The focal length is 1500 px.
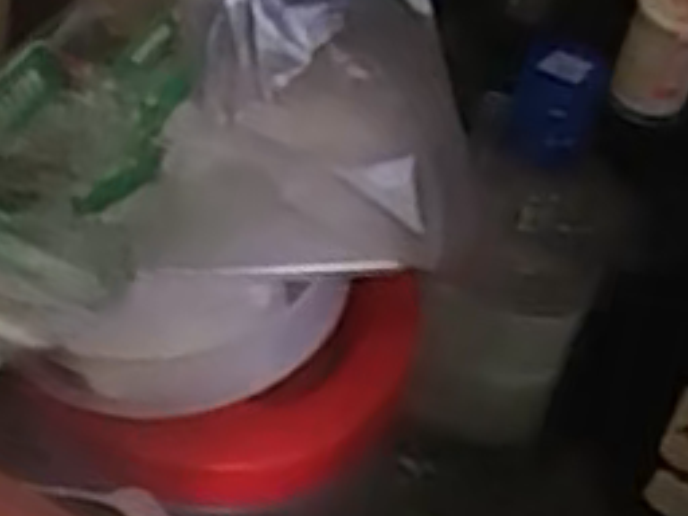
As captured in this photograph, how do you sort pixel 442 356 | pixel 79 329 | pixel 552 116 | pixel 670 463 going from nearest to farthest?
1. pixel 79 329
2. pixel 552 116
3. pixel 442 356
4. pixel 670 463

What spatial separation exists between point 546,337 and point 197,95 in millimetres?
232

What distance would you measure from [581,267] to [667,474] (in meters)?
0.171

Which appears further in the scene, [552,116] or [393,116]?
[552,116]

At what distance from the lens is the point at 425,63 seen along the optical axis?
1.638 ft

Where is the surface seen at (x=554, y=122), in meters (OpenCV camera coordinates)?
(0.082, -0.054, 0.601)

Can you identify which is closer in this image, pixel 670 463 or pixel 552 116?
pixel 552 116

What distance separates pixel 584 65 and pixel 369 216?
0.112m

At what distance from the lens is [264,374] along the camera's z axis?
1.713ft

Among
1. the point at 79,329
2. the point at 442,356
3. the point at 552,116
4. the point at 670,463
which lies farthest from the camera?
the point at 670,463

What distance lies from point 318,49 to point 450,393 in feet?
0.851

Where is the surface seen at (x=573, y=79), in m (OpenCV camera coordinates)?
(0.086, -0.068, 0.577)

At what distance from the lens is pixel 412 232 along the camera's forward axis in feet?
1.677

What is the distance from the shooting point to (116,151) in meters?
0.517

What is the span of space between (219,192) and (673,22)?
0.702ft

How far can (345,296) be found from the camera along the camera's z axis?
1.783 ft

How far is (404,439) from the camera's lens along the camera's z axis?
75.9 centimetres

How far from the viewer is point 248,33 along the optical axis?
51.2 cm

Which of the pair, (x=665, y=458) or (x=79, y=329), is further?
(x=665, y=458)

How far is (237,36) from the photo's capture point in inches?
20.27

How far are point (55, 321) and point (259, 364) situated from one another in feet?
0.235

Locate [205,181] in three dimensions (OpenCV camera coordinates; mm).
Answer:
(-50, -28, 543)

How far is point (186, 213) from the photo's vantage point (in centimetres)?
54.8
